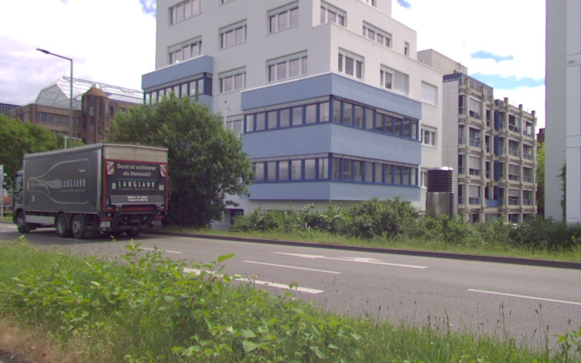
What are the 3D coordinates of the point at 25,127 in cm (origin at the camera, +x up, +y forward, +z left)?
(785, 7622, 3972)

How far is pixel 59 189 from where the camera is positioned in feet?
64.9

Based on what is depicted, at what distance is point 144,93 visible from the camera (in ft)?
157

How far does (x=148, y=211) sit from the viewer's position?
17660 millimetres

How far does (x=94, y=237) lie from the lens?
702 inches

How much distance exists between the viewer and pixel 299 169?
34.1 m

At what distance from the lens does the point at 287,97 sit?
3362 centimetres

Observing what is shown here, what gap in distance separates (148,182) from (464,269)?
11871 millimetres

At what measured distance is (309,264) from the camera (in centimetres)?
1109

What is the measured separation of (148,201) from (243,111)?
20239 millimetres

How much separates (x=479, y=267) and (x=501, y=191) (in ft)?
205

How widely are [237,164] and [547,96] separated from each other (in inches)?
709

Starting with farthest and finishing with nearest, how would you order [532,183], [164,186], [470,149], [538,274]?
[532,183] > [470,149] > [164,186] > [538,274]

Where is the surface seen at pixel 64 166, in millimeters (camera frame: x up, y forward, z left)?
(572, 19620, 8807)

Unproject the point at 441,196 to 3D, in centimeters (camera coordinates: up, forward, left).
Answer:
(-71, 2295, -735)

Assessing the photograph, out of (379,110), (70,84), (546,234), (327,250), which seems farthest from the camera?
(379,110)

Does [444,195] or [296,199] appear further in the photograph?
[296,199]

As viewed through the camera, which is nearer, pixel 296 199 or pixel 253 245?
pixel 253 245

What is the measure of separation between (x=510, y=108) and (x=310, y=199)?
48993 mm

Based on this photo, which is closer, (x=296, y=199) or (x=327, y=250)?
(x=327, y=250)

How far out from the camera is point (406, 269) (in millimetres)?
9854

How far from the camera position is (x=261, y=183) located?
3539 centimetres

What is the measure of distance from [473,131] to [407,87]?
2504cm
